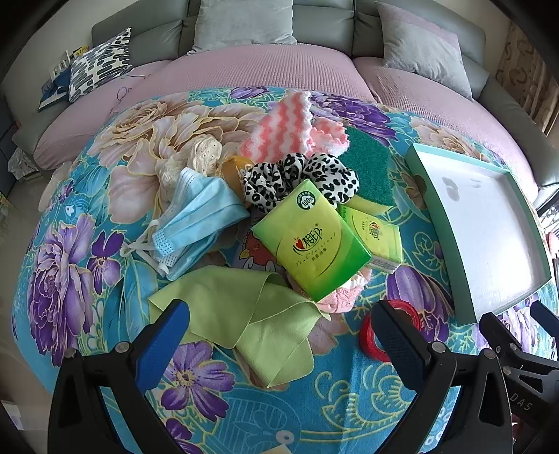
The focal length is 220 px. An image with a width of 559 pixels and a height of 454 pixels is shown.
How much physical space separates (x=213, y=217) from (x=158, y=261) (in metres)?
0.08

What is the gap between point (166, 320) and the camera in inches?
3.29

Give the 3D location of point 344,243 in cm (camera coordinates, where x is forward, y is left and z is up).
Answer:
(12.2, -3.9, -0.2)

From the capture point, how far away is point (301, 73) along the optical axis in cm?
37.5

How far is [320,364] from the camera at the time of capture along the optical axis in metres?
0.14

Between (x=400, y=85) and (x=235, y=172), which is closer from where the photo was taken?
(x=235, y=172)

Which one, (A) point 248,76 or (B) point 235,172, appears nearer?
(B) point 235,172

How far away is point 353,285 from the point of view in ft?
0.49

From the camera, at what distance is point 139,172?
231 mm

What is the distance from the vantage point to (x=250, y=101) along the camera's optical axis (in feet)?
0.99

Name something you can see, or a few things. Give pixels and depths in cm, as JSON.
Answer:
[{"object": "green cloth", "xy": [245, 314], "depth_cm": 14.7}, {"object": "large tissue pack", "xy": [311, 241], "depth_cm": 12.4}]

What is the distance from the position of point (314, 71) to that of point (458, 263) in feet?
1.59

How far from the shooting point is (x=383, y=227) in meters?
0.17

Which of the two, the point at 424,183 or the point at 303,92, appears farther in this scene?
the point at 424,183

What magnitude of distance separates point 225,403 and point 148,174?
26.8 cm

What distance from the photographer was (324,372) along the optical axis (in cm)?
14.2

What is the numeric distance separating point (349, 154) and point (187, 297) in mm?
194

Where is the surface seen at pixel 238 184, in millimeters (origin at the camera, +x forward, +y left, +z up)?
(178, 34, 48)
